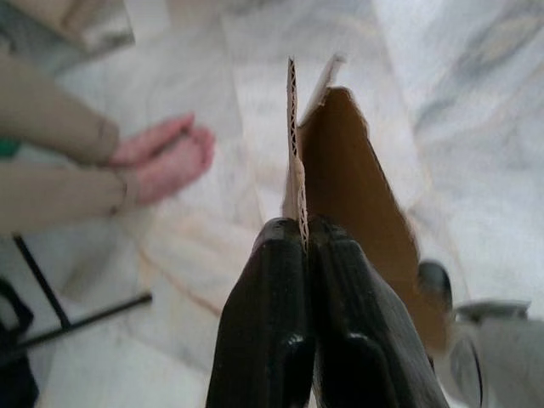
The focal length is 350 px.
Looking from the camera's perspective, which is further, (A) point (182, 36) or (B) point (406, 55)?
(A) point (182, 36)

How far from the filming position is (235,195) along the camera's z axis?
74.1 centimetres

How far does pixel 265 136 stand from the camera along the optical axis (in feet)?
2.413

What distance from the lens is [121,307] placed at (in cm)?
73.2

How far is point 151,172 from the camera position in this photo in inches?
29.11

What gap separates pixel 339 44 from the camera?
2.350ft

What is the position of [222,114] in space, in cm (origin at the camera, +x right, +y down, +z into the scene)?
(-12.2, -19.8, 77.8)

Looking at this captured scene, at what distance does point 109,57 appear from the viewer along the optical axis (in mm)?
894

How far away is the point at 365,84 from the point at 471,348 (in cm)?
53.8

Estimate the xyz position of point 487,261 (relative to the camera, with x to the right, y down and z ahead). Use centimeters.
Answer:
(36.1, 10.1, 59.0)

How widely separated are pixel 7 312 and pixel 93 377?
12.25 inches

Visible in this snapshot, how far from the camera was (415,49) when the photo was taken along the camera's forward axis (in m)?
0.672

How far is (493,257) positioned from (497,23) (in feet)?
1.399

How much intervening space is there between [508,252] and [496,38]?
0.387 meters

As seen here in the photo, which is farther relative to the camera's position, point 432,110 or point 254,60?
point 254,60

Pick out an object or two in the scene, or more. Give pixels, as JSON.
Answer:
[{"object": "brown cardboard box", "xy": [353, 169]}]

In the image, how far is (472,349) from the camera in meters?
0.288

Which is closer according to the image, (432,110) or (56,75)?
(432,110)
